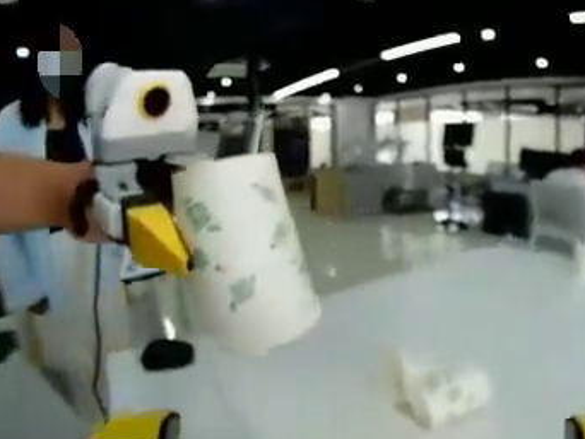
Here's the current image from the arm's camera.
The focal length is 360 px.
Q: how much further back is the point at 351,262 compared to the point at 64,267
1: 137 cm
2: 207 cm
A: 2: 207 cm
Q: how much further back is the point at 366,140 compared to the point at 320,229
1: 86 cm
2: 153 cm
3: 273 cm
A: 1: 86 cm
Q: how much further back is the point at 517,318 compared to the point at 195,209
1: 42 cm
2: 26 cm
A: 1: 42 cm
